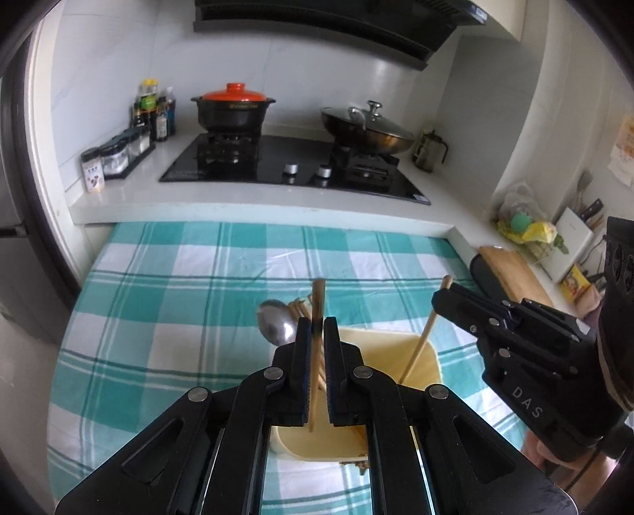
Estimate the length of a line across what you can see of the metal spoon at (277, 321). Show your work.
Physical size: about 3.1 cm
Endpoints: (260, 330), (292, 315)
Size in the image = sqrt((292 - 260)^2 + (330 - 315)^2) = 35 px
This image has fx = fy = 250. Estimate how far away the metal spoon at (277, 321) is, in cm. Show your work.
Distance from the camera = focal length * physical size / size in the image = 250 * 3.1 / 35 = 22.1 cm
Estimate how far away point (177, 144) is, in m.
0.681
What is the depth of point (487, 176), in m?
0.678
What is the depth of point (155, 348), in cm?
28.0
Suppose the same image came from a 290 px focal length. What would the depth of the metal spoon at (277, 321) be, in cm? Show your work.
Distance from the camera = focal length * physical size / size in the image = 290 * 3.1 / 35 = 25.7 cm
